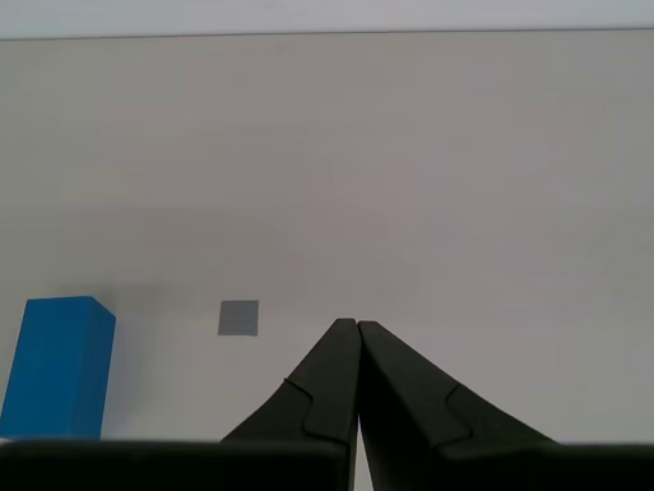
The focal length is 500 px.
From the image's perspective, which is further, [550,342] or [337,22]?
[337,22]

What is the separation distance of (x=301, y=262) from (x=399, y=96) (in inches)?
6.52

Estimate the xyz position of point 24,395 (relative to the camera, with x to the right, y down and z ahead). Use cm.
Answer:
(-16.8, 8.4, 26.6)

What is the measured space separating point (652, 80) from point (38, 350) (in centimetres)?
48.7

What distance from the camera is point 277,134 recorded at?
389mm

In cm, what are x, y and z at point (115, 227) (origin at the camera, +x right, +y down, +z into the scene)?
(-15.5, -1.3, 35.6)

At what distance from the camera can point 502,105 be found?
396mm

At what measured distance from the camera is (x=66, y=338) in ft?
0.923

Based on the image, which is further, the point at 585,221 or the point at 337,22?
the point at 337,22

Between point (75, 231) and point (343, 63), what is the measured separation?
0.255 meters

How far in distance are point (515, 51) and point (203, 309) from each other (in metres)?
0.333

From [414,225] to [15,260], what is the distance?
0.286 metres

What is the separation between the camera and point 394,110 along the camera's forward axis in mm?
397

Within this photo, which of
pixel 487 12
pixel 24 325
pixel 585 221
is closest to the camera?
pixel 24 325

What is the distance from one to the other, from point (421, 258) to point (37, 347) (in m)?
0.244

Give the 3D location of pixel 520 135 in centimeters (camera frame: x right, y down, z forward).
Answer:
(14.8, -8.4, 38.1)

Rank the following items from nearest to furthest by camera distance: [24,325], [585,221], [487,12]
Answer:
[24,325], [585,221], [487,12]

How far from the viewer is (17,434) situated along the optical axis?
0.841 ft

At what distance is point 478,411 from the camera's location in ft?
0.215

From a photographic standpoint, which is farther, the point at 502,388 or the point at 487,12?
the point at 487,12

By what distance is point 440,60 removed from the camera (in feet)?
1.380

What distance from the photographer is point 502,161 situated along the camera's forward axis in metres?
0.371

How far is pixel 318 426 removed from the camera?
0.060 m
